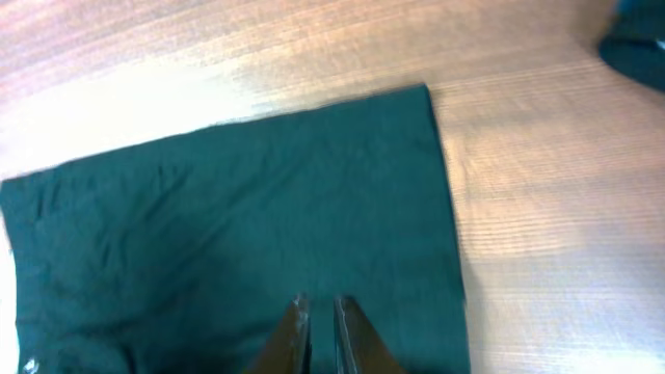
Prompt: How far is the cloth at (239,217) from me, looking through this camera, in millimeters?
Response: 324 millimeters

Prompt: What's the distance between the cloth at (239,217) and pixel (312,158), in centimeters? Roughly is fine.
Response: 9 centimeters

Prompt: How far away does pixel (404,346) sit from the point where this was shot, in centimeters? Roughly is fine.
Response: 28 centimeters

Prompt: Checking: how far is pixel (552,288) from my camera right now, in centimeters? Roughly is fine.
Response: 25 centimeters

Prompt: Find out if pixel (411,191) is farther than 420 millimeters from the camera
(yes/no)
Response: no

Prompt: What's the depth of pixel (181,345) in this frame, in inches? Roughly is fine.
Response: 13 inches

